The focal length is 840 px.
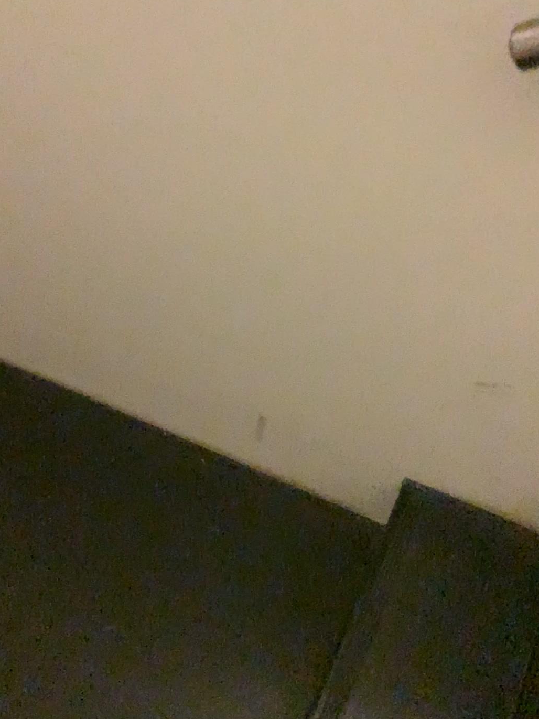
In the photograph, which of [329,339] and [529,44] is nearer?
[529,44]

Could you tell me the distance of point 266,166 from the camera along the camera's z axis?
108cm

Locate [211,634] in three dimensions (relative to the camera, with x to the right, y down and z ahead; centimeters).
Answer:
(-10, 47, 145)

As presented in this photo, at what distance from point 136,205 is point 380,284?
0.38 meters

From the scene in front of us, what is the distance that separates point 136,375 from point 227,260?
439 millimetres

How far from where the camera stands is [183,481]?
64.1 inches

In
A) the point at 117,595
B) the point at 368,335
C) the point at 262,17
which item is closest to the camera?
the point at 262,17

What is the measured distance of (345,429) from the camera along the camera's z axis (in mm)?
1432

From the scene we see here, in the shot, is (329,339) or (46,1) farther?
(329,339)

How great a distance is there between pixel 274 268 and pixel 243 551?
23.2 inches

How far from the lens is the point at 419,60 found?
2.89 feet

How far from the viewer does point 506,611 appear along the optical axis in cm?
131

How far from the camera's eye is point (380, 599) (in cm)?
131

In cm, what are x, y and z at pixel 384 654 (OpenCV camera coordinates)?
(17, 44, 125)

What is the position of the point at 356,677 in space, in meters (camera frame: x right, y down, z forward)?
(0.13, 0.47, 1.24)

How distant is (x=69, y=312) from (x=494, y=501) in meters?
0.82

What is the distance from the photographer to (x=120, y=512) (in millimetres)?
1581

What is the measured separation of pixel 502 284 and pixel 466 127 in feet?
0.73

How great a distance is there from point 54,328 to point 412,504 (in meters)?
0.74

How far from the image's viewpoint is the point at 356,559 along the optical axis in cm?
153

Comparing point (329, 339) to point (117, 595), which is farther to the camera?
point (117, 595)

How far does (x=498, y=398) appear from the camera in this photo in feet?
3.98

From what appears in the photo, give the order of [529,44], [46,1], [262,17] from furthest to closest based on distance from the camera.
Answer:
[46,1] → [262,17] → [529,44]
